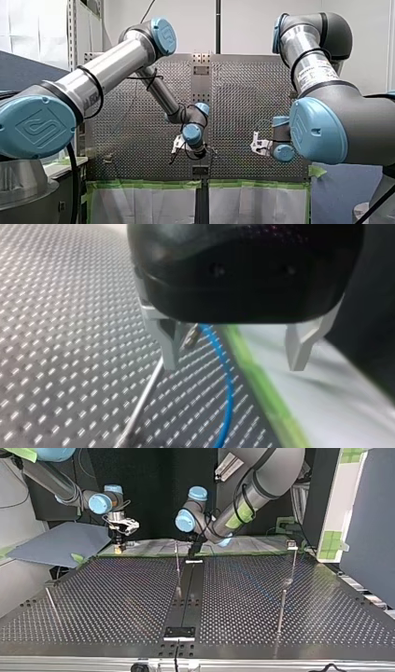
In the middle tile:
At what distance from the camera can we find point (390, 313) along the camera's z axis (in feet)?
2.439

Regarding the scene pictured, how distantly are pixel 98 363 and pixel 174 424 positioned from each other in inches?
4.25

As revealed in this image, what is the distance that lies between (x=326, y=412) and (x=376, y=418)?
0.156 meters

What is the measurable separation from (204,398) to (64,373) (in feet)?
0.519

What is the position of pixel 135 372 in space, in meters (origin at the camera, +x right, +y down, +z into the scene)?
(-0.070, 0.042, 0.363)

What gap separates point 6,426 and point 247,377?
31.8 centimetres

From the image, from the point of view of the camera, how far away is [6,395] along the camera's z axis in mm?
264

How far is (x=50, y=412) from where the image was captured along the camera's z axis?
0.884ft

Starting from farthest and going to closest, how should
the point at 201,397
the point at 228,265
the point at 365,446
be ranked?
the point at 365,446, the point at 201,397, the point at 228,265

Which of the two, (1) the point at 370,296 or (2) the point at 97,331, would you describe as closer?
(2) the point at 97,331

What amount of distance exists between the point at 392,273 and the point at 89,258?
2.208 feet

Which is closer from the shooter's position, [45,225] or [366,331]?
[45,225]

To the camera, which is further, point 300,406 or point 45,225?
point 45,225

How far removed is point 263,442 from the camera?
0.359 m

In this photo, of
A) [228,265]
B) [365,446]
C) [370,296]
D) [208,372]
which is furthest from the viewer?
[370,296]

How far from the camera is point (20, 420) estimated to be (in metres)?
0.250

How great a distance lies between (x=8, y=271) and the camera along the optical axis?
16.68 inches

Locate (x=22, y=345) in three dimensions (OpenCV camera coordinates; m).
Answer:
(-0.172, 0.009, 0.320)

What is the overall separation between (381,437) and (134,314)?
453mm

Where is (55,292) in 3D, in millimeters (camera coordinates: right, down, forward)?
(-187, -58, 430)

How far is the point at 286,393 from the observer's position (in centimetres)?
48.6

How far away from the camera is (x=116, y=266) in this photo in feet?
1.991

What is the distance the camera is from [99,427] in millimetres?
276
